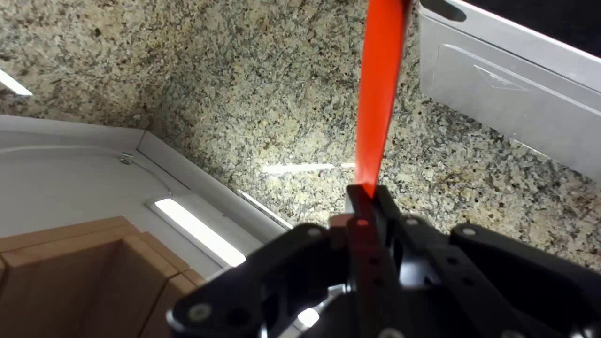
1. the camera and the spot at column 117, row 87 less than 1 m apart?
yep
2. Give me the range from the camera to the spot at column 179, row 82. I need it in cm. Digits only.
68.6
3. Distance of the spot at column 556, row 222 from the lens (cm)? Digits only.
47.4
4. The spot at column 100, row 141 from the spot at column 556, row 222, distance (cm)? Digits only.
73.5
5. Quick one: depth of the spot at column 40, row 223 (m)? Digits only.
0.389
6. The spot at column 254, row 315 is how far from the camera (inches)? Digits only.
3.4
